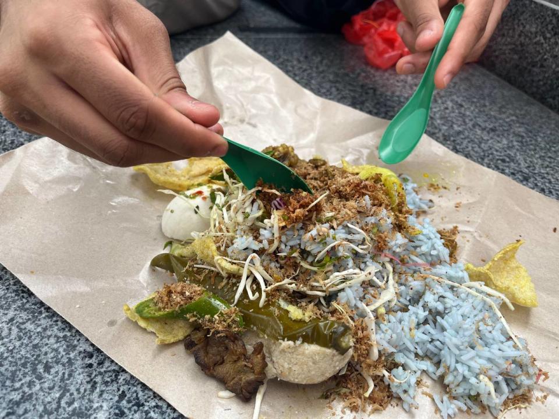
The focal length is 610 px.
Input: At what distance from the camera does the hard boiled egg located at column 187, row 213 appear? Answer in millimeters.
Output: 361 millimeters
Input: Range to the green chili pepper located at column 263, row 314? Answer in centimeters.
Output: 31 centimeters
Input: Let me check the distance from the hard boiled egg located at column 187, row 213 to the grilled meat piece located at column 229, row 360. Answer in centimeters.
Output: 10 centimeters
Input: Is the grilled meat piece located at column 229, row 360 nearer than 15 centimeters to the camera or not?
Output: Nope
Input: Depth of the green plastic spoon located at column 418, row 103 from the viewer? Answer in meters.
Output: 0.40 meters
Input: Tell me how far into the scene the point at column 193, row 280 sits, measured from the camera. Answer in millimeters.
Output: 329 millimeters
